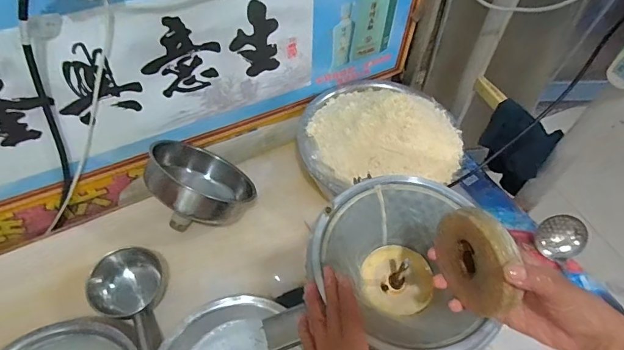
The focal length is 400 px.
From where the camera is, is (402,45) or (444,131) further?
(402,45)

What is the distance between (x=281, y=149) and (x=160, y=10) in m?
0.471

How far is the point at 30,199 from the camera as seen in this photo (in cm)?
94.9

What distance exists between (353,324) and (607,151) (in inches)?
76.05

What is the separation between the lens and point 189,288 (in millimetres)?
916

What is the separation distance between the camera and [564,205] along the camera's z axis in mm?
1578

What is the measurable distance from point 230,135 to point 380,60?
466mm

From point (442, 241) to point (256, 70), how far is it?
2.202ft

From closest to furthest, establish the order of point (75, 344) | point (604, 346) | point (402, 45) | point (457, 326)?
point (604, 346) → point (457, 326) → point (75, 344) → point (402, 45)

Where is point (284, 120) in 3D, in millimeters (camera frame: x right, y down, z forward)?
(-77, -152, 1116)

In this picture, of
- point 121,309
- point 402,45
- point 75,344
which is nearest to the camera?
point 75,344

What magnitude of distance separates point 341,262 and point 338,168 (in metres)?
0.451

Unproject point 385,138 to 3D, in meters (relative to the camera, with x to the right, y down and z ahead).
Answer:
(0.170, -0.086, 0.929)

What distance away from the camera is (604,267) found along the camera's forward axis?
1.594m

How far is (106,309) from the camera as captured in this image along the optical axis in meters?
0.842

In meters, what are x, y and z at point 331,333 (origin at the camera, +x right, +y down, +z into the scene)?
(0.020, 0.165, 0.417)

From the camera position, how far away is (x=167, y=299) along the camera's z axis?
88.6 cm

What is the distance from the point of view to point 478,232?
1.186ft

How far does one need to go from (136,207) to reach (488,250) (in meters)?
0.878

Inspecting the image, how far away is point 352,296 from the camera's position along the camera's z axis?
43.3cm

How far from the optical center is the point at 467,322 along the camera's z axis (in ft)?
1.448

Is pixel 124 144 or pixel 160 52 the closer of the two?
pixel 160 52

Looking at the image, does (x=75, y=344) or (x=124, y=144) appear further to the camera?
(x=124, y=144)
